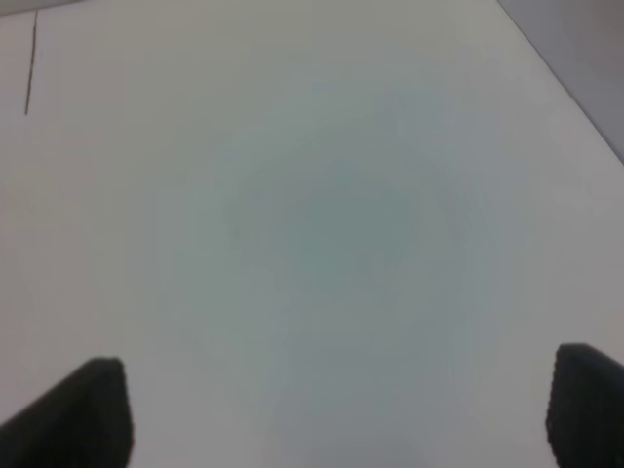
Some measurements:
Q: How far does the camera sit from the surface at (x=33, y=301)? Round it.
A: around 40 cm
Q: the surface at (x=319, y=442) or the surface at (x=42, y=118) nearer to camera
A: the surface at (x=319, y=442)
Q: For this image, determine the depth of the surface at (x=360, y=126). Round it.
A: around 50 cm
